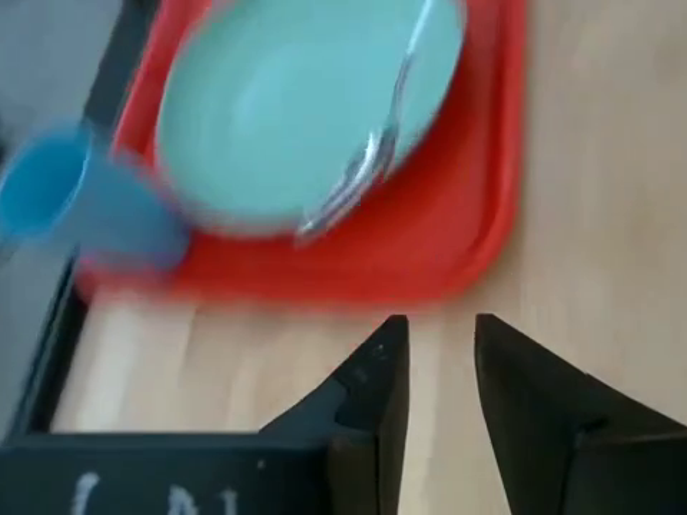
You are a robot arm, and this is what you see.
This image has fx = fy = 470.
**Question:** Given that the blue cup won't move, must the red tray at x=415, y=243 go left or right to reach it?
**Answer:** Left.

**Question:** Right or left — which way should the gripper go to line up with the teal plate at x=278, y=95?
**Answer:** Left.

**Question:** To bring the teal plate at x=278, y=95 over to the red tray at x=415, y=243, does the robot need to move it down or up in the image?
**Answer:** Down.

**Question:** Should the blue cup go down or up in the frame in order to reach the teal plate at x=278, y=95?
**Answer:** Up.

